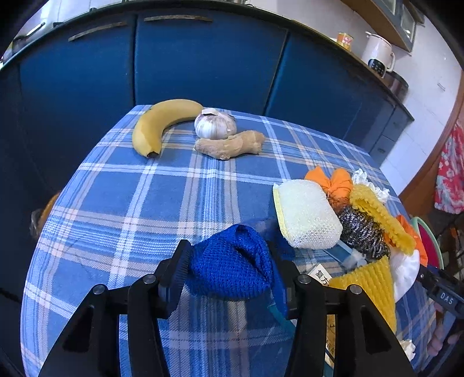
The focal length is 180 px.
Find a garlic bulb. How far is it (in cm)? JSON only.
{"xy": [215, 123], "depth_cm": 20.5}
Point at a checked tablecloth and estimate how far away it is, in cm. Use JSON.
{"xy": [122, 208], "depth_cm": 13.8}
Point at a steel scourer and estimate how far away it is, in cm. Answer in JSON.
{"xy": [362, 232], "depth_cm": 12.6}
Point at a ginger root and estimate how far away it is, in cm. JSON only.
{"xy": [232, 143], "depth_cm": 19.9}
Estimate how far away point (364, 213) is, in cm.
12.7
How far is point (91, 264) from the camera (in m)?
0.100
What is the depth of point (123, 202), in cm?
14.3
